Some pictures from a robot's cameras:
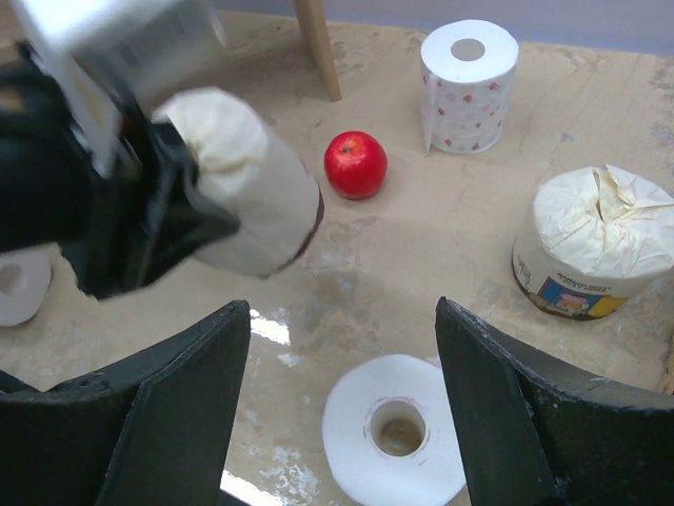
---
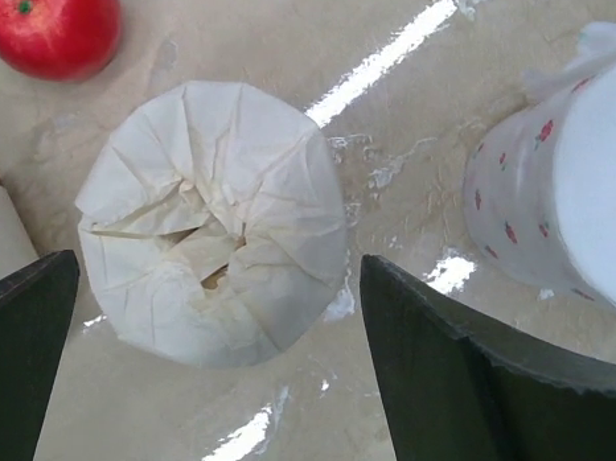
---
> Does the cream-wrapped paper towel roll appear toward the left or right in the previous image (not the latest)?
right
